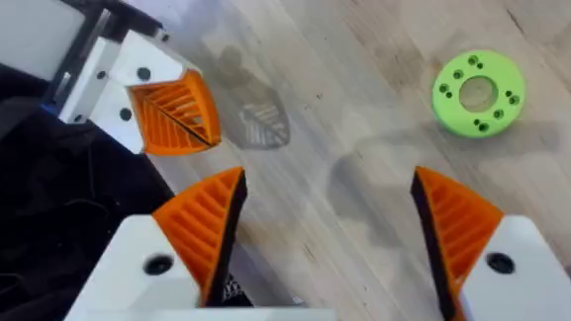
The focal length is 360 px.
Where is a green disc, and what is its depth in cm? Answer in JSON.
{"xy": [477, 91], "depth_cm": 39.2}
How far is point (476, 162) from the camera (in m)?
0.404
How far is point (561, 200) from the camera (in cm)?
38.9
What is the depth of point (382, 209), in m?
0.435
